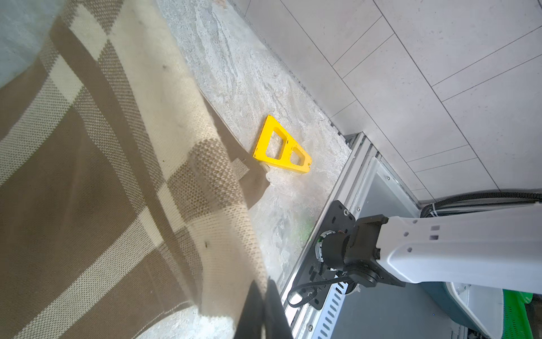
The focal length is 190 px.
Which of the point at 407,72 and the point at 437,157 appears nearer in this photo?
the point at 407,72

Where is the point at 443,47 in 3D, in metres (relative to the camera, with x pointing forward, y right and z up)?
(0.331, 0.313, 0.210)

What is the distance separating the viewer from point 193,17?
35.5cm

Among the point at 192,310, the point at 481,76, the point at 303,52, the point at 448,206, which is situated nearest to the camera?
the point at 192,310

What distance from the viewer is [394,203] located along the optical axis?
527 mm

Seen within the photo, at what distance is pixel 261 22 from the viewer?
1.459 ft

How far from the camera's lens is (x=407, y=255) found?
0.219 m

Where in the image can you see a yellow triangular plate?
(281,150)

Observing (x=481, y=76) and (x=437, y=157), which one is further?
(x=437, y=157)

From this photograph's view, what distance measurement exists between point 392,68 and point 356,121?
13.9 cm

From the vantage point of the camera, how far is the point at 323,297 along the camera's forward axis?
0.357 m

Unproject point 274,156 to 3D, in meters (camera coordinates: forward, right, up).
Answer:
(0.379, 0.019, 0.034)

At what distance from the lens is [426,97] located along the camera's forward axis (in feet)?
1.302

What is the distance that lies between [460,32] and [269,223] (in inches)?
17.09

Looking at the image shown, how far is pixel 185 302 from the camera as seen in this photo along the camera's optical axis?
255 mm

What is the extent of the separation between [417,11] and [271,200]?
1.285 ft

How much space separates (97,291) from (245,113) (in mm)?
322

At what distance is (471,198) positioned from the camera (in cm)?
48.4
